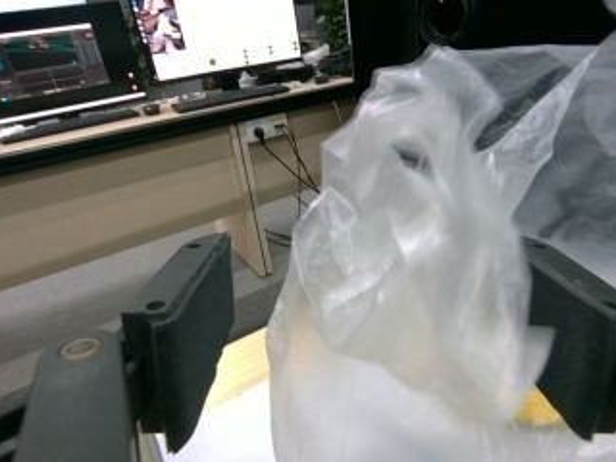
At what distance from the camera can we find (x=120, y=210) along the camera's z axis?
1478mm

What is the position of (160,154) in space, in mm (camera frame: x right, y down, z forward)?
(-508, -263, 1469)

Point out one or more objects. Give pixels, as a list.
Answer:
- bag (420, 193)

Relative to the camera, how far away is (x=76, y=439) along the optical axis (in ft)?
0.168

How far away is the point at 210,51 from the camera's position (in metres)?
1.638

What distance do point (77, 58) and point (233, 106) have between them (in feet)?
2.078

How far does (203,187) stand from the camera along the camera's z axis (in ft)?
5.238

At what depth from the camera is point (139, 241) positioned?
155.6 centimetres

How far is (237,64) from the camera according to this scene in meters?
1.679

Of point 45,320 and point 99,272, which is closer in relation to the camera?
point 45,320

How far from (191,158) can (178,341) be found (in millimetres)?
1533

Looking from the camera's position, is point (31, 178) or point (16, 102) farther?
point (16, 102)

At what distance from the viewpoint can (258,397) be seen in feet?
1.243

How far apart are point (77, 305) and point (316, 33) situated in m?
4.516

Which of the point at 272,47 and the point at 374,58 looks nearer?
the point at 374,58

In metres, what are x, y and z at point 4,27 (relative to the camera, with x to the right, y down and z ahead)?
(-1.003, -0.673, 1.423)

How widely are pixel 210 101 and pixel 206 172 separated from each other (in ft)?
0.843

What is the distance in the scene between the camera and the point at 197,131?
4.551 feet
